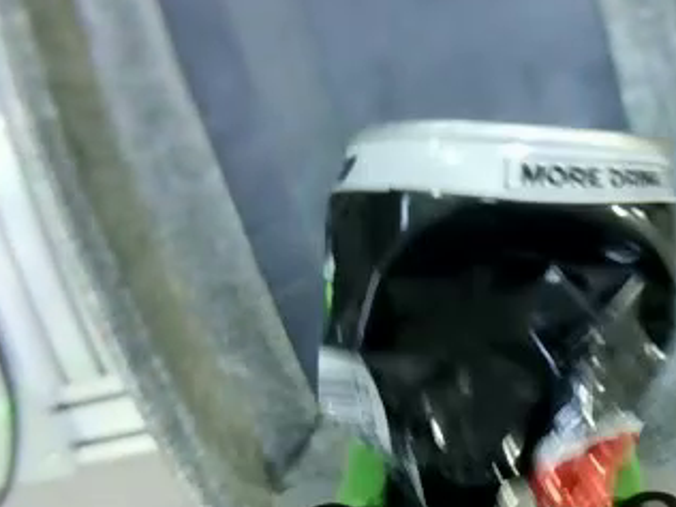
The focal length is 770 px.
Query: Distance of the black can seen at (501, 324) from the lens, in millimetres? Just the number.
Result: 106
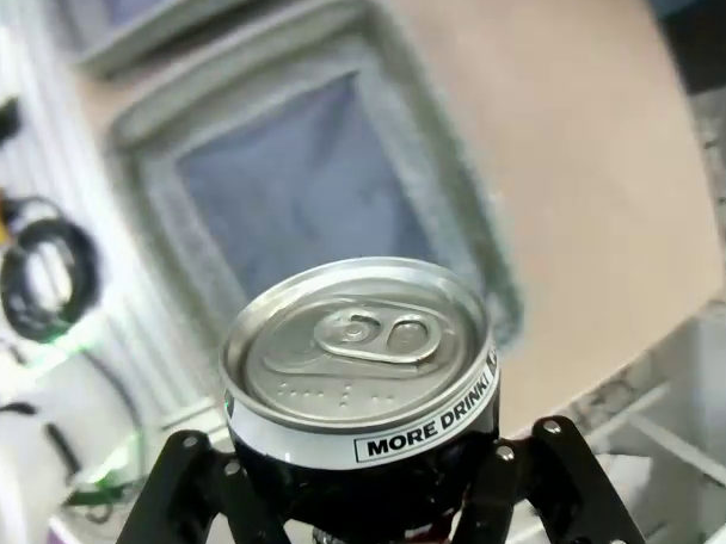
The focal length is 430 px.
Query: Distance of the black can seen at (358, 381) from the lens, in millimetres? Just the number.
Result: 96
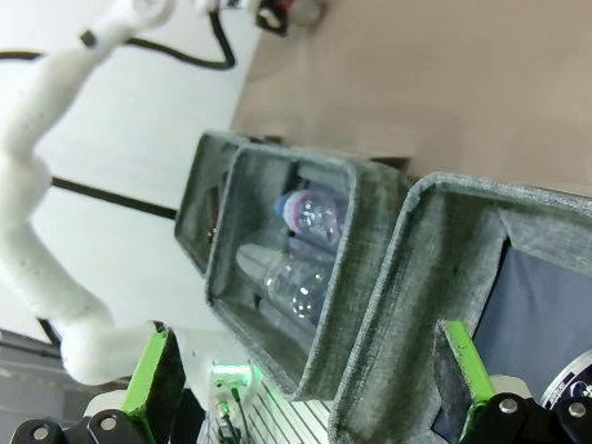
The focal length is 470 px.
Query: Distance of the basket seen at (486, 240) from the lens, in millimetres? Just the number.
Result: 335
